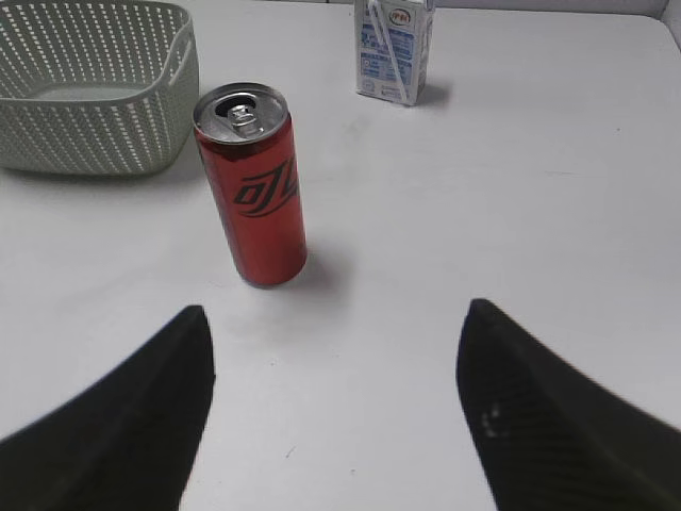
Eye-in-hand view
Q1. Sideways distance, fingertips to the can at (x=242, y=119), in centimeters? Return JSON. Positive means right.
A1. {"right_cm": -4.9}

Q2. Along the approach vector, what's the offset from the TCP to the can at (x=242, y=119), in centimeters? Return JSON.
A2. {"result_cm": 18.9}

